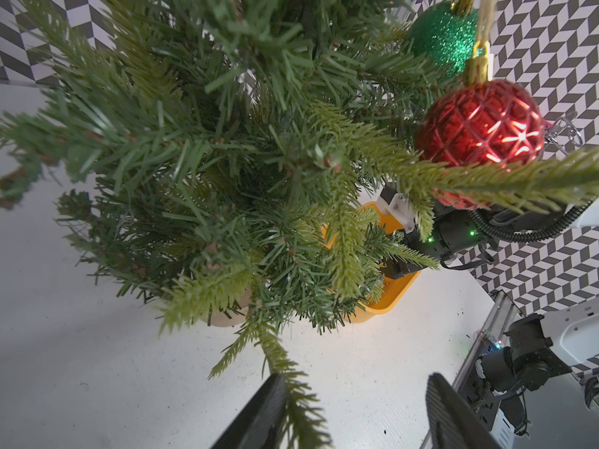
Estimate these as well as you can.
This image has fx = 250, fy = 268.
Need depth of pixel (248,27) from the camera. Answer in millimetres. 77 millimetres
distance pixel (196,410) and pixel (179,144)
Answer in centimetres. 27.4 centimetres
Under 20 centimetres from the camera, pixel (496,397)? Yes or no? no
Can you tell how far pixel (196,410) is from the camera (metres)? 0.272 metres
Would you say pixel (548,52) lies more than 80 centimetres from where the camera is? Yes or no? no
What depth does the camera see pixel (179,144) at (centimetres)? 10.8 centimetres
